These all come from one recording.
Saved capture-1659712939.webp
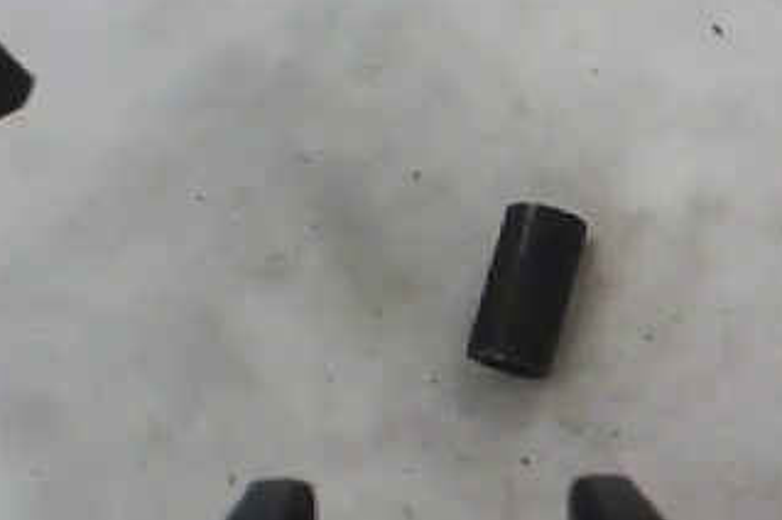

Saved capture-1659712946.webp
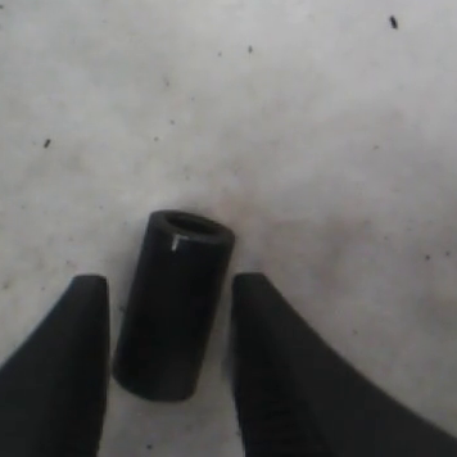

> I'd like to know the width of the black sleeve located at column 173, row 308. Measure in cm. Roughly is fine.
2 cm.
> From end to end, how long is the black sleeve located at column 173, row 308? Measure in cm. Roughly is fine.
4 cm.
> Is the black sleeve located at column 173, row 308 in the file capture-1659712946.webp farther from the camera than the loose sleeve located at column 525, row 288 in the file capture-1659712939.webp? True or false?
False.
